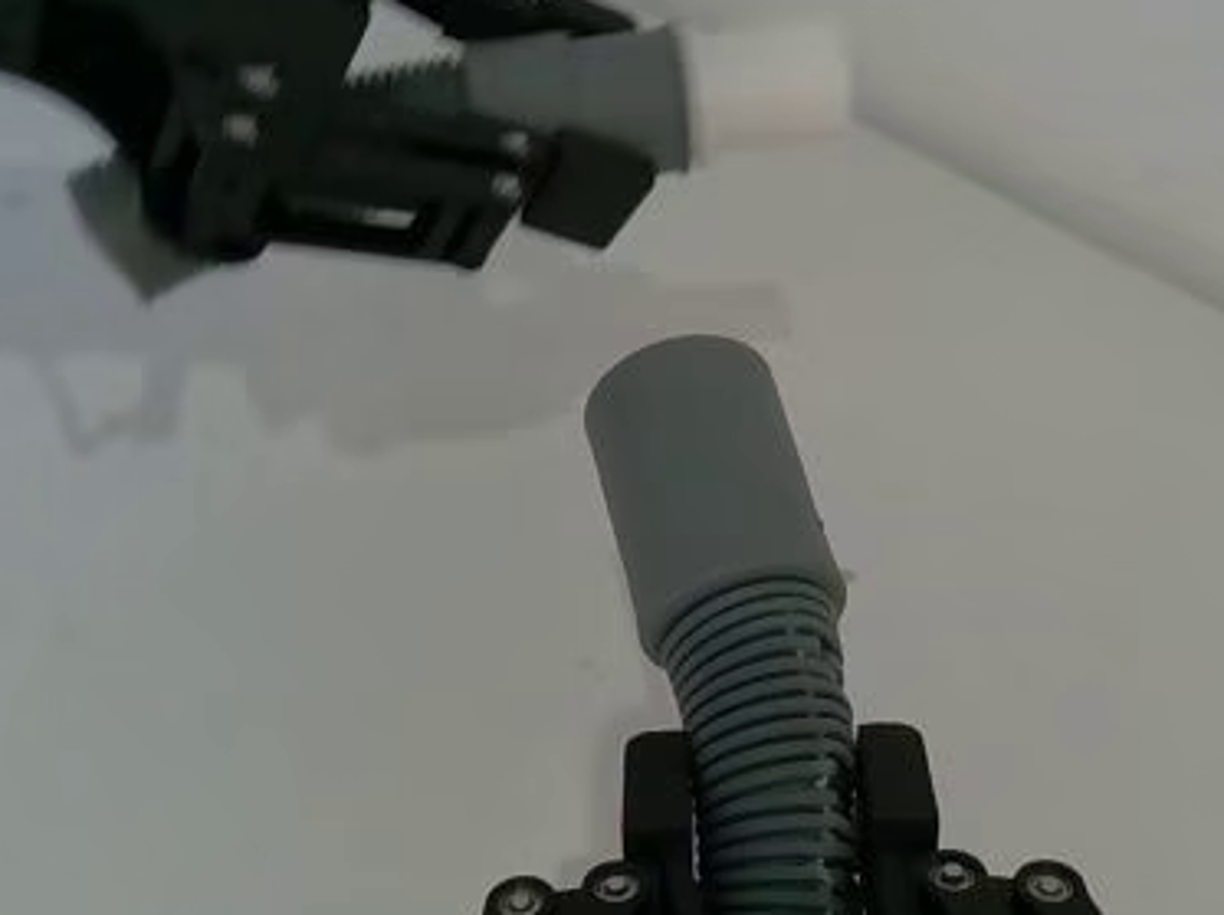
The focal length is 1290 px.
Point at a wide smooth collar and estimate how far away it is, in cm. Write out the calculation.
Position in the image: (703, 477)
Opposite edges: (612, 520), (802, 459)
Span in pixels = √((802 - 612)² + (520 - 459)²) = 200 px
Real span ≈ 2.6 cm
Depth = focal length · real span / span in pixels = 1290 · 2.6 / 200 = 16.8 cm
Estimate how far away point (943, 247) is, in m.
0.317
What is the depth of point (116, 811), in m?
0.222
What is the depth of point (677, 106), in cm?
19.2
